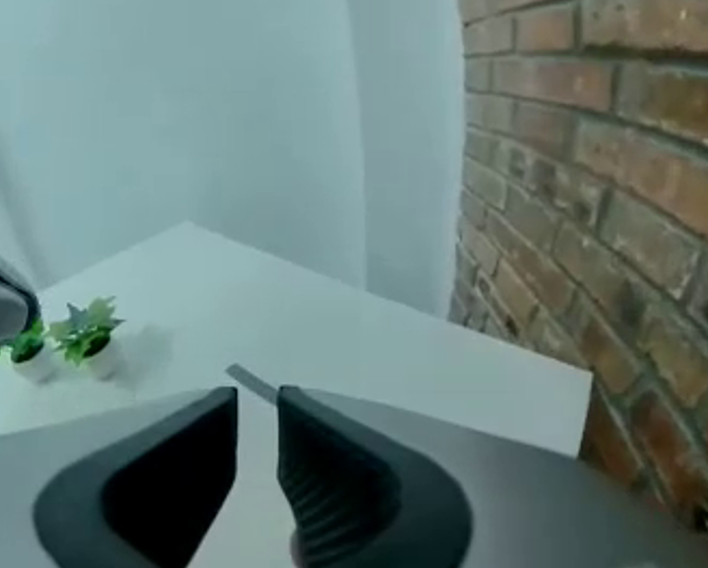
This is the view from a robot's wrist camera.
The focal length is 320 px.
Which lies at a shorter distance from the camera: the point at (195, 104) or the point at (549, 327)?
The point at (549, 327)
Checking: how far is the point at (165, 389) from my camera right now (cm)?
~33.0 cm
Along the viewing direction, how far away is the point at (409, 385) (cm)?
~35.0 cm
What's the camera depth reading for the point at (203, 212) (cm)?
~77.5 cm
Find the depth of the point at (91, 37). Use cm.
~47.7 cm
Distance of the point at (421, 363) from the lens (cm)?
~37.2 cm
